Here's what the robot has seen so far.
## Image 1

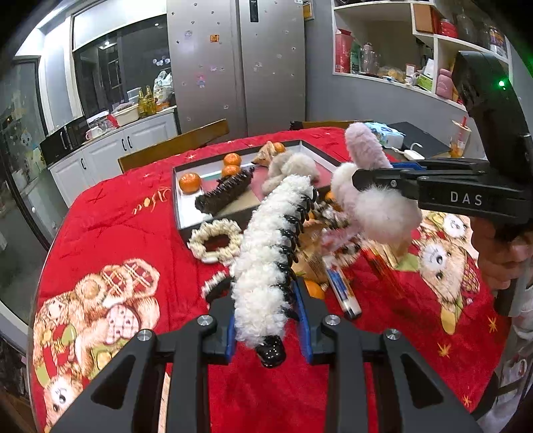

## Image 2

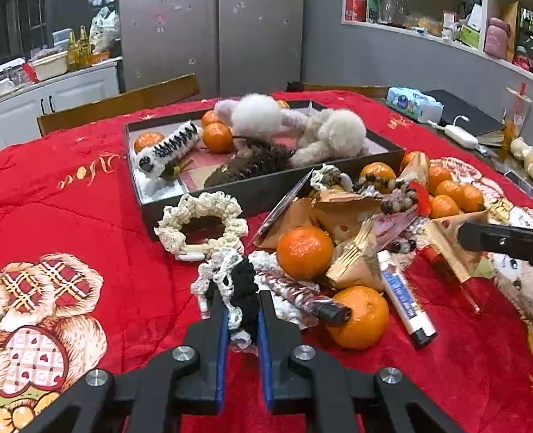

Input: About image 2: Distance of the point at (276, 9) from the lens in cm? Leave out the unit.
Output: 112.8
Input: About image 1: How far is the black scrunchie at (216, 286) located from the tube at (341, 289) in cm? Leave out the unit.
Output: 13.1
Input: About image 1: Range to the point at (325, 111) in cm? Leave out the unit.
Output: 121.3
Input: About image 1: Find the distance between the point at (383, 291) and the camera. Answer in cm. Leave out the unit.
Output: 20.8
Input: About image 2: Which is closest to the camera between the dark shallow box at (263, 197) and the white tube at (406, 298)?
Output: white tube
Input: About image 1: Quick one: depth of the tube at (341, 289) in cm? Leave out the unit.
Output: 20.3
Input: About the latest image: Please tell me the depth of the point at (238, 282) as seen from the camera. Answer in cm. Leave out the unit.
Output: 10.7
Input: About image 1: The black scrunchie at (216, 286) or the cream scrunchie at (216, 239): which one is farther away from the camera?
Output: cream scrunchie
